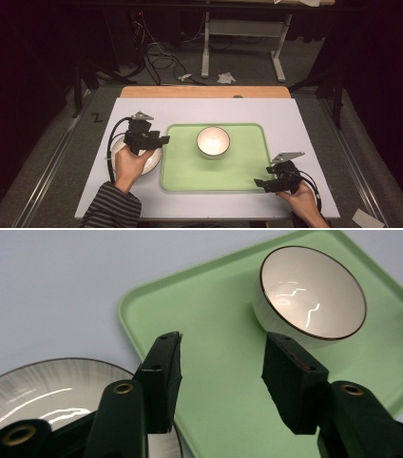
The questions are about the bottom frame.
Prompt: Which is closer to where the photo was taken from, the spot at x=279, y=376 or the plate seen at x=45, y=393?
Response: Of the spot at x=279, y=376 and the plate seen at x=45, y=393, the camera is closer to the spot at x=279, y=376.

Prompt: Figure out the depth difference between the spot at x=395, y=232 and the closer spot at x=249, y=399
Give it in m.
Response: The distance from the camera to the spot at x=395, y=232 exceeds that to the spot at x=249, y=399 by 0.190 meters.

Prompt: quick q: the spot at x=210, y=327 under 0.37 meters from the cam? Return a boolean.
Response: True

